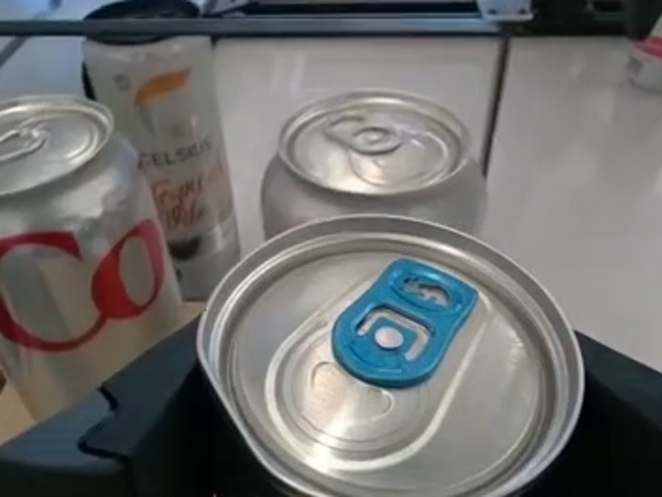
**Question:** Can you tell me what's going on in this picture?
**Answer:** Several drink cans stand close together, with the nearest one seen from above between dark gripper parts. Behind it are two silver cans and a tall, pale one, with smooth white surfaces in the background.

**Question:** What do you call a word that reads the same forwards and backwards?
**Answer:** A palindrome

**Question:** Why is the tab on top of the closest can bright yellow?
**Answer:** The tab on the closest can is actually blue, not yellow.

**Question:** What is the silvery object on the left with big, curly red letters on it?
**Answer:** It's a soda can, apparently Diet Coke.

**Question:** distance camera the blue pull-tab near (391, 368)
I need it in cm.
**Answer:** 8 cm.

